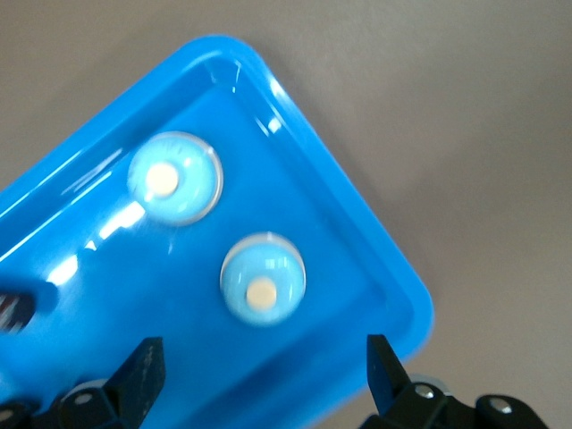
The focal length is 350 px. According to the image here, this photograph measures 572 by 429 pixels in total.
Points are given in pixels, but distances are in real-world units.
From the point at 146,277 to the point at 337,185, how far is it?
161mm

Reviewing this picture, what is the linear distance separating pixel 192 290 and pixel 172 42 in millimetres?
183

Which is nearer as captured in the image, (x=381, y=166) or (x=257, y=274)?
(x=257, y=274)

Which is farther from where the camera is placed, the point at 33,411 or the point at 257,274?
the point at 33,411

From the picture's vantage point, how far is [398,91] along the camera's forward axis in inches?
9.99

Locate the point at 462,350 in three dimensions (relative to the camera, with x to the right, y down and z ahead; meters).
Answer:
(0.143, 0.111, 0.282)

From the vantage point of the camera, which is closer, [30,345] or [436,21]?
[436,21]

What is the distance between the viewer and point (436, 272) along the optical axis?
0.893ft

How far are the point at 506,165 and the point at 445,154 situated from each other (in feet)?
0.160

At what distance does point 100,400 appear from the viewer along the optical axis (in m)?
0.102

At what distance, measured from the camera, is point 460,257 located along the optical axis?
271 millimetres

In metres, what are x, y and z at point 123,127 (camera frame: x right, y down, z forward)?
(-0.107, -0.058, 0.225)

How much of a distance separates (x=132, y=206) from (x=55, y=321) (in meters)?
0.111

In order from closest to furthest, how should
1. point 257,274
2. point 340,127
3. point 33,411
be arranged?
point 257,274 → point 340,127 → point 33,411

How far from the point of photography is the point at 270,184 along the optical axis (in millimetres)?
258

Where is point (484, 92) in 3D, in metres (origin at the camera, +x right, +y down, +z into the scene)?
(0.146, -0.092, 0.255)

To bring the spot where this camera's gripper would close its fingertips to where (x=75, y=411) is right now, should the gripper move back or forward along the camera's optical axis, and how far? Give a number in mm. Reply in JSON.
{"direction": "back", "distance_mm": 66}

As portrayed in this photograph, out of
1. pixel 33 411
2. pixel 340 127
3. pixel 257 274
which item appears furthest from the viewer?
pixel 33 411

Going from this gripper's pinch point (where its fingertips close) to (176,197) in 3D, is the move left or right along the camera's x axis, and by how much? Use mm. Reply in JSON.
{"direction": "left", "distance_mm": 60}

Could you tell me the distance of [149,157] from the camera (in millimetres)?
218

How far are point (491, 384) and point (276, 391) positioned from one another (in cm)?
17.9

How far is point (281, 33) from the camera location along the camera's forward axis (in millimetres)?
247

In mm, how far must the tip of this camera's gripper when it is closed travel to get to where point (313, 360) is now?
125

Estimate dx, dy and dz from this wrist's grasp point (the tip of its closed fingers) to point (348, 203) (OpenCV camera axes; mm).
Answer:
(51, -68, 68)

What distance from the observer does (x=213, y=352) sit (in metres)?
0.275

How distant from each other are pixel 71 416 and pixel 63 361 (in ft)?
0.720

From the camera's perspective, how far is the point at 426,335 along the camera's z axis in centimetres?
24.6
